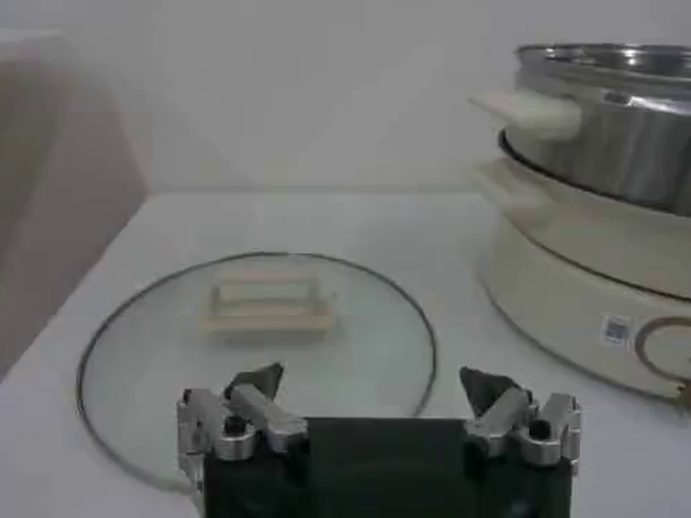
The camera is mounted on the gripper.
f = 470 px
What's the range from the camera to the spot at column 389, row 275? Use meters. Use a full sentence.
Answer: The camera sees the spot at column 389, row 275 at a depth of 0.495 m.
Please give distance of the spot at column 245, row 283 from the cover seen at column 256, row 352. Use meters. Use a full sentence.
Answer: The Euclidean distance from the spot at column 245, row 283 to the cover seen at column 256, row 352 measures 0.058 m.
Please determine whether the spot at column 467, row 40 is closer to the camera than the cover seen at column 256, row 352.
Answer: no
From this vantage point, how far off is the spot at column 55, row 383? Use meters. Use a full sentence.
Answer: Measured from the camera, the spot at column 55, row 383 is 0.354 m away.
How far is the spot at column 656, row 483 from where the picture was taken? Use meters. Use a full sentence.
Answer: From the viewpoint of this photo, the spot at column 656, row 483 is 0.289 m away.
Depth reading at the spot at column 287, row 51? Use meters. Use a full sentence.
Answer: Measured from the camera, the spot at column 287, row 51 is 0.591 m away.
Checking: how far is the spot at column 37, row 137 from my camera right now? Use meters. Use a full sentence.
Answer: From the look of it, the spot at column 37, row 137 is 0.638 m from the camera.
